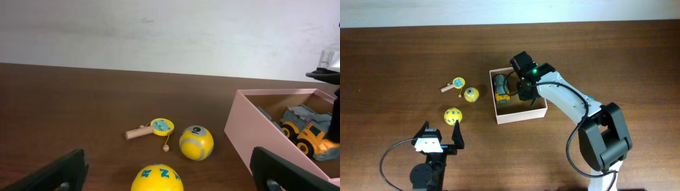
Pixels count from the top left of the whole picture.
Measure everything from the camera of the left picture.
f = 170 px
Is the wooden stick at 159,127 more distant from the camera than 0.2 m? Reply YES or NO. YES
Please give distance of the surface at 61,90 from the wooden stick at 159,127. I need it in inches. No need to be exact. 12
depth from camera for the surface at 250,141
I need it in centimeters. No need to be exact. 29
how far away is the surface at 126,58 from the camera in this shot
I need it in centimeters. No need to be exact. 59
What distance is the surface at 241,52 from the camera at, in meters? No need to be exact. 0.60
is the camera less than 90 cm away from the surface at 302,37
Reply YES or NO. YES
